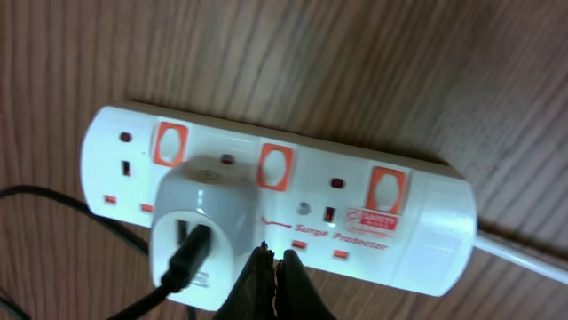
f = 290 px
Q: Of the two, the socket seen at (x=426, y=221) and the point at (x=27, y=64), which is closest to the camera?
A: the socket seen at (x=426, y=221)
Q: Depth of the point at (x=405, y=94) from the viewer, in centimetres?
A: 14 cm
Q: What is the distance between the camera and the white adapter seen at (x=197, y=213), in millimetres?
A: 113 mm
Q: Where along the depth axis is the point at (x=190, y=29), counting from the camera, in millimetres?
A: 148 mm
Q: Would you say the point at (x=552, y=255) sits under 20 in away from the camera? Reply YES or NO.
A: YES
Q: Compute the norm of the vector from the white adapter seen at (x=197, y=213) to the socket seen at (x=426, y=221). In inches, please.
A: 4 in
